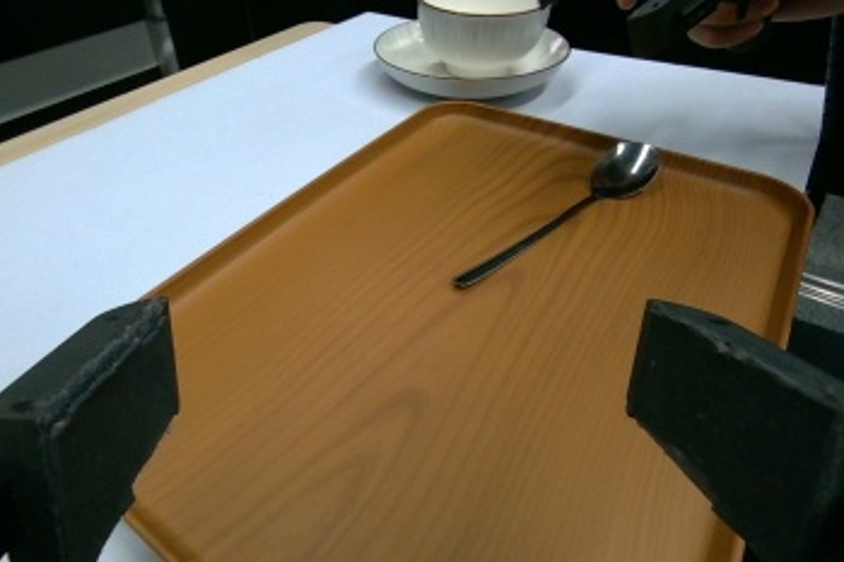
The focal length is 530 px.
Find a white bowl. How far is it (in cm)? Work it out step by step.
Position in the image: (483, 32)
Edge pixels: (425, 38), (536, 38)
Apparent size = 536 − 425 = 111 px
True size ≈ 9.4 cm
Distance from the camera = focal length × true size ÷ apparent size = 530 × 9.4 ÷ 111 = 44.9 cm
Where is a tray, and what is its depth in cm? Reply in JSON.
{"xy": [403, 440], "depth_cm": 22.0}
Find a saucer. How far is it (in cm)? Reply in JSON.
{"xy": [411, 66], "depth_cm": 49.4}
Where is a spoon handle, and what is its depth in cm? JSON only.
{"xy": [490, 266], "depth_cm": 29.3}
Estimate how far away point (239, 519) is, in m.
0.197
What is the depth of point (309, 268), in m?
0.301
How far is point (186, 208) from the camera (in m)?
0.358
